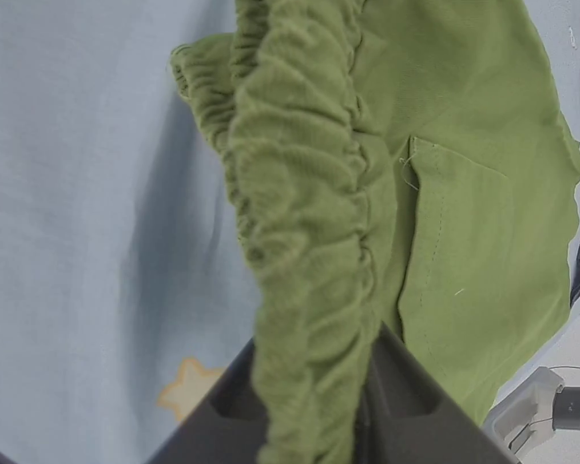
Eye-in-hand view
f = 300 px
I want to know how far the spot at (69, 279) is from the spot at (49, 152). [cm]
Roughly 4.4 cm.

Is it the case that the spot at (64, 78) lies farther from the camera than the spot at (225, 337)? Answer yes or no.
No

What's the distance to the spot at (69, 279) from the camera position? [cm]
Maybe 9.6 cm.

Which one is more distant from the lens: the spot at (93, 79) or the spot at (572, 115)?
The farther one is the spot at (572, 115).

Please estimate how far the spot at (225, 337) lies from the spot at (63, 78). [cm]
Around 11.7 cm.

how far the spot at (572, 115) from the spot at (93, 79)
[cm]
~57.3 cm

